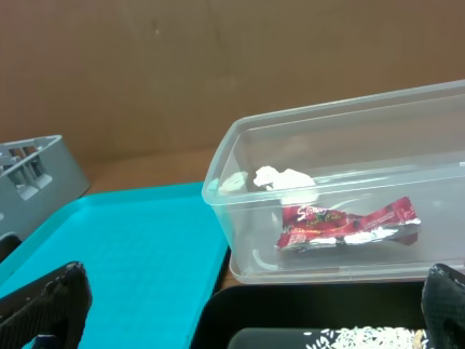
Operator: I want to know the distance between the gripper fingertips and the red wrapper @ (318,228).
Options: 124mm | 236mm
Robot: 236mm
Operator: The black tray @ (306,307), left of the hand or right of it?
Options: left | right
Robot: right
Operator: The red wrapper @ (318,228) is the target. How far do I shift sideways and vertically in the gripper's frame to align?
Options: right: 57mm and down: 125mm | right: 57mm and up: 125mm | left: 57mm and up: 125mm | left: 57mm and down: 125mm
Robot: right: 57mm and down: 125mm
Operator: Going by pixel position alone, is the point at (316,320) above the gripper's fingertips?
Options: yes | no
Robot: no
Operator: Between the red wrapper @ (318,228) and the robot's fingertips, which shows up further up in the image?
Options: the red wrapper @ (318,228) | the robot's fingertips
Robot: the red wrapper @ (318,228)
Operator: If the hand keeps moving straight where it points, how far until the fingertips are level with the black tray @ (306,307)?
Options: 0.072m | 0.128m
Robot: 0.128m
